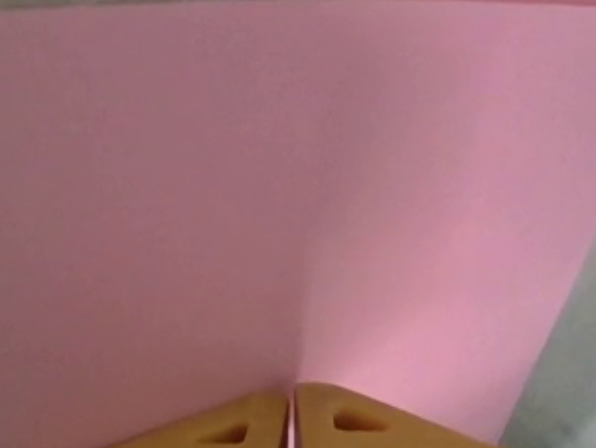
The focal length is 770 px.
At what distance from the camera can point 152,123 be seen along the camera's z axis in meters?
0.06

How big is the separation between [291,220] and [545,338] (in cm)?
8.5

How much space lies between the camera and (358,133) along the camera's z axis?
0.08m

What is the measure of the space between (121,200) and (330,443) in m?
0.03

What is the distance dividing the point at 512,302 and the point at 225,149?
7.5 cm

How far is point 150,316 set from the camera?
0.240ft

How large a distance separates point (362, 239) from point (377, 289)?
11 millimetres

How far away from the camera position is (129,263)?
0.07m

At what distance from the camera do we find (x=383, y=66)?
0.244 feet

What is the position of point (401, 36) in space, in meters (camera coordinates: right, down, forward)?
(0.010, -0.018, 0.073)

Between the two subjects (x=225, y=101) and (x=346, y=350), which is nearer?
(x=225, y=101)

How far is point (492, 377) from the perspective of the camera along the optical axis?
13.9cm

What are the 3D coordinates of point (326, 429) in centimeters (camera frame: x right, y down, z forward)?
(0.3, 2.1, 8.1)

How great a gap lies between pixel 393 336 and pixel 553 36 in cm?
4.4

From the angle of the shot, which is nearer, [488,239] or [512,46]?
[512,46]

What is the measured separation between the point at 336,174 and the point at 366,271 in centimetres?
1.8

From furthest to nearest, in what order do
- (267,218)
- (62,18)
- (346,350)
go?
(346,350)
(267,218)
(62,18)

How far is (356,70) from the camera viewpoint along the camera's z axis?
0.07 meters

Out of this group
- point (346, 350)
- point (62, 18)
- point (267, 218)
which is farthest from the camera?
point (346, 350)

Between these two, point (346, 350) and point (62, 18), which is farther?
point (346, 350)

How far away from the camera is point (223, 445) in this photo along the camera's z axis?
0.08 metres

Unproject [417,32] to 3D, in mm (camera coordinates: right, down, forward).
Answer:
(12, -19, 75)

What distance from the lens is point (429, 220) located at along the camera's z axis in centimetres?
9.6
